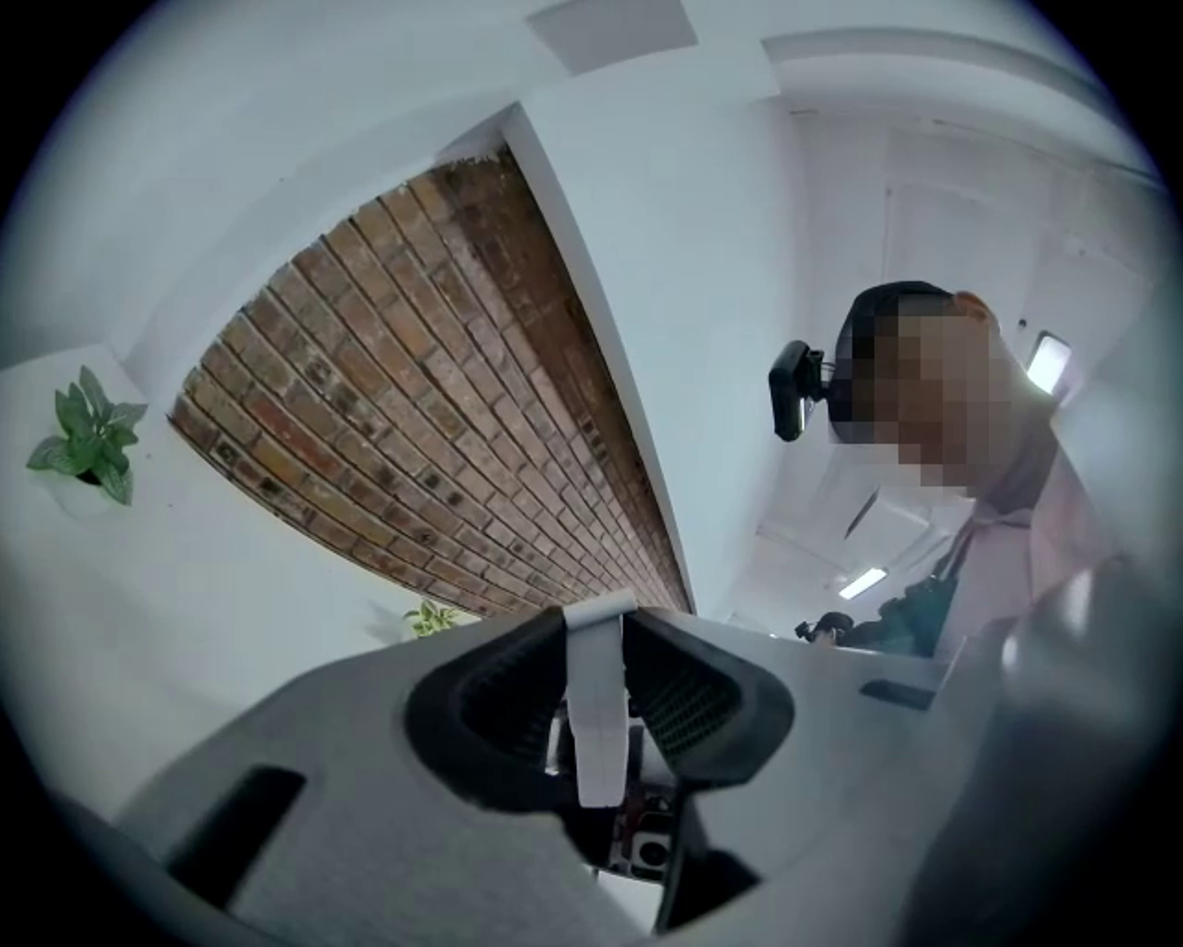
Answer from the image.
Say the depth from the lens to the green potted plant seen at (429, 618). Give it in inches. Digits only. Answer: 12.1
